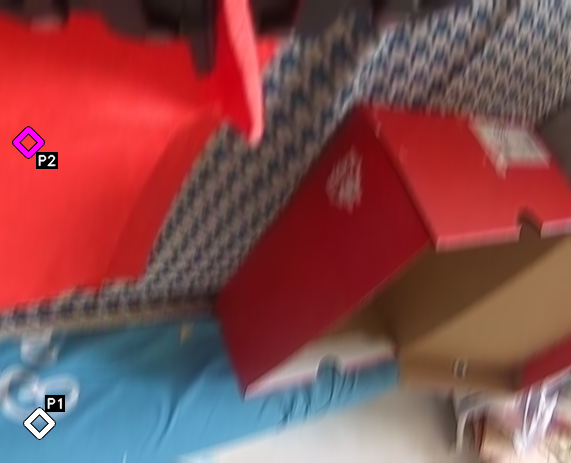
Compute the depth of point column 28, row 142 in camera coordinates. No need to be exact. From where the picture was taken, point column 28, row 142 is about 22 cm away.
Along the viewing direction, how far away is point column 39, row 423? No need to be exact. The depth of point column 39, row 423 is 45 cm.
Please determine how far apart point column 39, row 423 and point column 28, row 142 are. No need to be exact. The actual distance between point column 39, row 423 and point column 28, row 142 is close to 35 cm.
